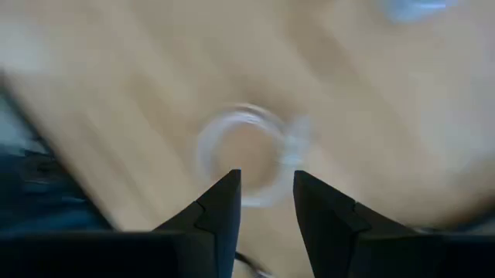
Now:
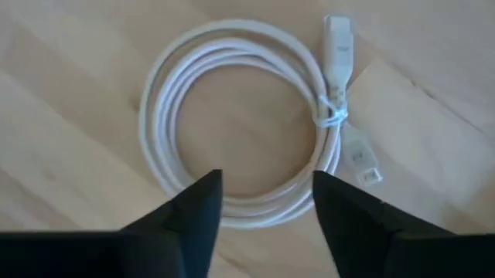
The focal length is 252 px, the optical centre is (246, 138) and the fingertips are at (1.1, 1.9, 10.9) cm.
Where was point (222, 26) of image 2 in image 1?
[243, 106]
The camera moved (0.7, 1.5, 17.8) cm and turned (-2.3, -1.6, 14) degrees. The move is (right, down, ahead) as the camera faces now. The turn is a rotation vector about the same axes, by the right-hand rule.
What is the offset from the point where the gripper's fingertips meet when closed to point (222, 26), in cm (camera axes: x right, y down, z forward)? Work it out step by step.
Same point in image 1: (243, 106)
Lens distortion: small
With the camera's turn undone = (243, 106) rotated by (2.3, 1.6, -14) degrees = (241, 97)
Disparity in y = 97 - 26 = 71 px
Pixels from centre = 97 - 138 = -41 px
Depth = (focal length * move down - pixels from centre * move ahead) / disparity = (252 * 1.5 - (-41) * 17.8) / 71 = (378 - (-729.8)) / 71 = 1107.8 / 71 = 15.6 cm
Right of the camera = (x - centre x) * depth / focal length = (222 - 246) * 15.6 / 252 = -1.5 cm
Down from the camera = (y - centre y) * depth / focal length = (26 - 138) * 15.6 / 252 = -6.9 cm
From the fingertips = (right, down, depth) - fingertips = (-1.5, -6.9, 15.6) - (1.1, 1.9, 10.9) = (-2.6, -8.8, 4.7) cm
Between the fingers? no
